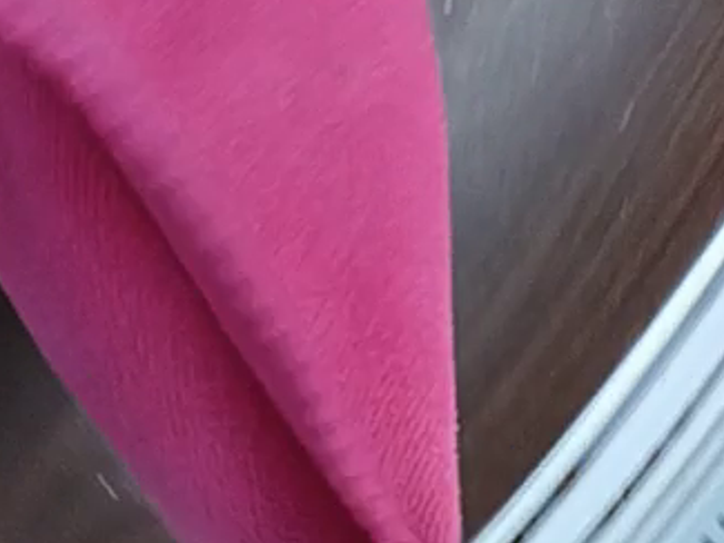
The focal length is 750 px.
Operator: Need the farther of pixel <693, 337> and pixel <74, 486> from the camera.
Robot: Pixel <693, 337>.
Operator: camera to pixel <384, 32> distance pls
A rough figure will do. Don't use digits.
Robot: Fifteen centimetres.
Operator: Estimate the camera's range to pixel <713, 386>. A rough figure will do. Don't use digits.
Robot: Twenty-five centimetres.
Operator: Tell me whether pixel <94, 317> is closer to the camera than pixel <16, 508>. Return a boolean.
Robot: True
